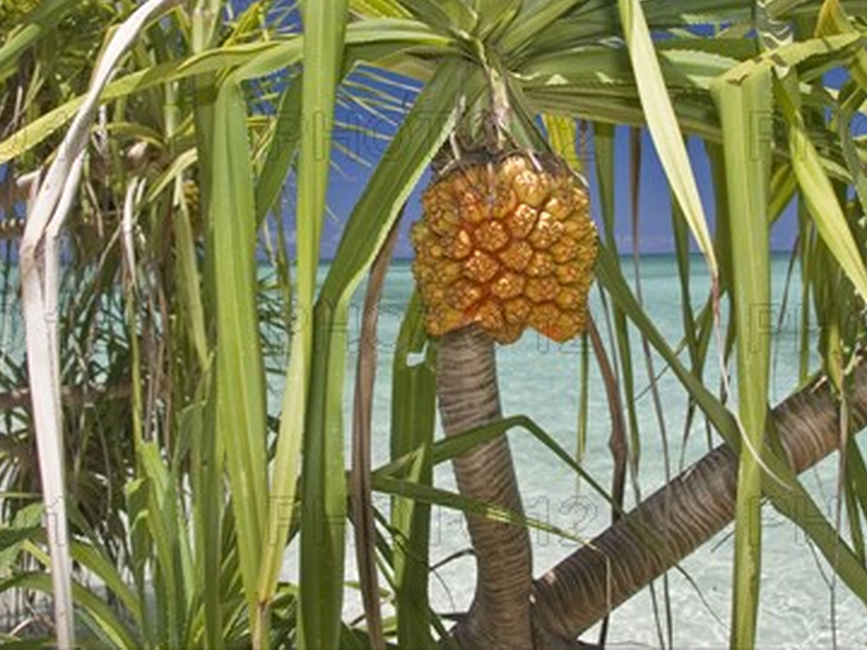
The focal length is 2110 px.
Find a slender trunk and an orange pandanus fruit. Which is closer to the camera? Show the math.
Slender trunk: at (716, 489), depth ~ 236.6 cm
Orange pandanus fruit: at (506, 249), depth ~ 205.2 cm
Comparison: 205.2 < 236.6
Answer: orange pandanus fruit
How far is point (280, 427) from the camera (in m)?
1.761
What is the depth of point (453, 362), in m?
2.240
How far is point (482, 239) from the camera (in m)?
2.058
